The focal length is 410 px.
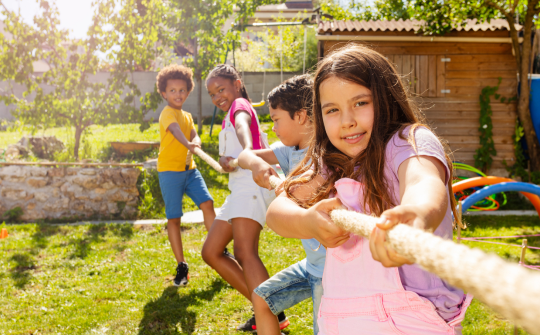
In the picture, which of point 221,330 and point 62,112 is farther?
point 62,112

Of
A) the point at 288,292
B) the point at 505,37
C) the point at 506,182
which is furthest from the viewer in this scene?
the point at 505,37

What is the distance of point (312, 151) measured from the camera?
63.9 inches

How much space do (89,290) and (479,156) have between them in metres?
6.66

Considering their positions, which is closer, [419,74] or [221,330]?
[221,330]

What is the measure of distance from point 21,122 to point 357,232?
7779 millimetres

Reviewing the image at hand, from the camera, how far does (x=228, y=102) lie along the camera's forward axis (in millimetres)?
3254

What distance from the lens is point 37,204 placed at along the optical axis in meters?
6.12

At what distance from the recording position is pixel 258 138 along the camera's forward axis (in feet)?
9.67

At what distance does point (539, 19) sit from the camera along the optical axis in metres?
6.89

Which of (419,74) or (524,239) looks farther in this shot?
(419,74)

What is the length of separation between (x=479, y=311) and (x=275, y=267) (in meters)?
1.80

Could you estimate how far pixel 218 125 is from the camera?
12031 millimetres

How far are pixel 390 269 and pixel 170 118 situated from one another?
3253 millimetres

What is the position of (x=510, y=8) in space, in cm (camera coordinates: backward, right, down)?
(-684, 398, -263)

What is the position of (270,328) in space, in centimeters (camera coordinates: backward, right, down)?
(-210, 0, 82)

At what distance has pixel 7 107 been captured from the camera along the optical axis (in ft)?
47.3

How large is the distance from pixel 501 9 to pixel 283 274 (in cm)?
620

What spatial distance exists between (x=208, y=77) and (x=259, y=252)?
2058 mm

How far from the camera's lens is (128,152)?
8.32m

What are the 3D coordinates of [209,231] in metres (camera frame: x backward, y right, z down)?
(-2.97, -0.43, 0.46)

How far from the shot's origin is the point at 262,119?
11.8 m

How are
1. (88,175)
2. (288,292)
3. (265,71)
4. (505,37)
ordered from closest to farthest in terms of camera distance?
(288,292) → (88,175) → (505,37) → (265,71)
